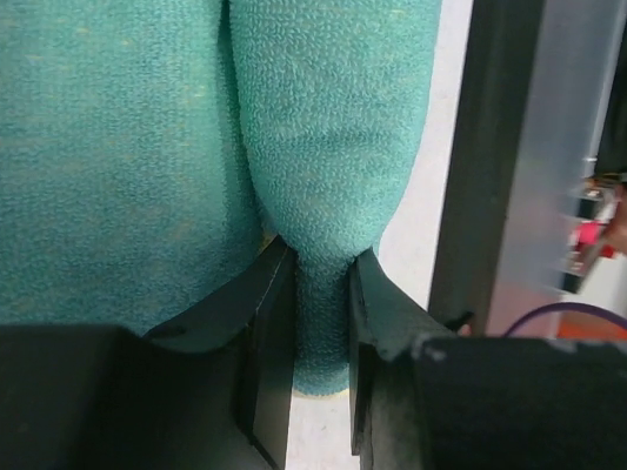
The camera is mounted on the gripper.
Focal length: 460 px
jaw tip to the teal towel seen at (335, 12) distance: 7.4 cm
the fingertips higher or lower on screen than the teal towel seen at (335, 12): lower
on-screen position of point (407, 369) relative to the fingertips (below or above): below
